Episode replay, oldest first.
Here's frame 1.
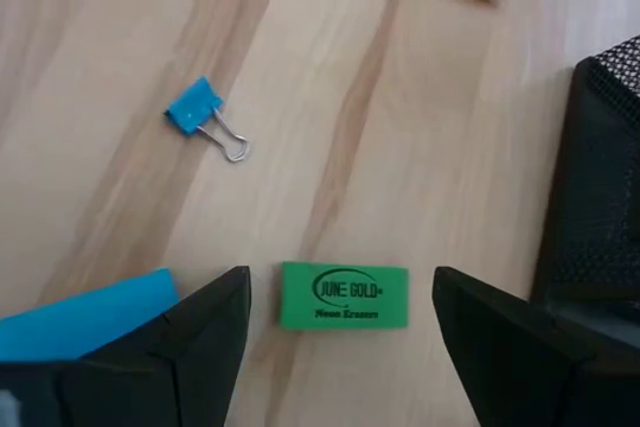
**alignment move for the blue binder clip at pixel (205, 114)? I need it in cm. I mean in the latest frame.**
Left: 3.9 centimeters, up: 4.4 centimeters.

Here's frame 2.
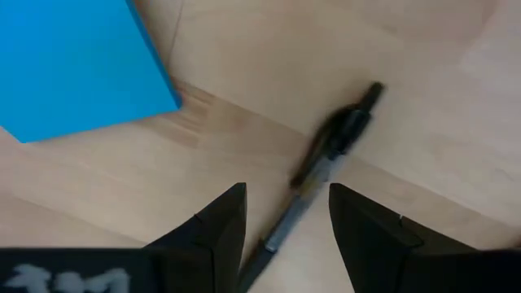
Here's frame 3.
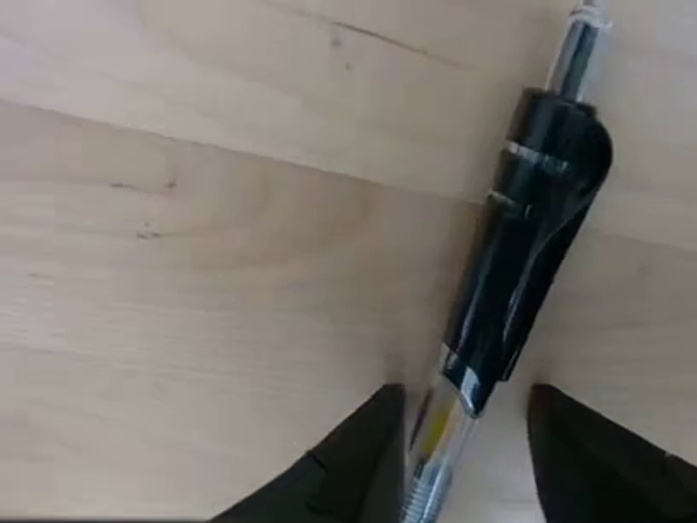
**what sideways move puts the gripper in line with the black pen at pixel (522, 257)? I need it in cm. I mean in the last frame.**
Right: 0.4 centimeters.

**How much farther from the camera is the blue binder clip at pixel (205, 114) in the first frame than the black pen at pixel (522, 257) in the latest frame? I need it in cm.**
3.9 centimeters.

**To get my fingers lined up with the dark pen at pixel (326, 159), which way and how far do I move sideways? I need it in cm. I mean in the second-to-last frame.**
Right: 1.6 centimeters.

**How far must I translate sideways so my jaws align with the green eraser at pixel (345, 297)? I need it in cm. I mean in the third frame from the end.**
Right: 0.2 centimeters.

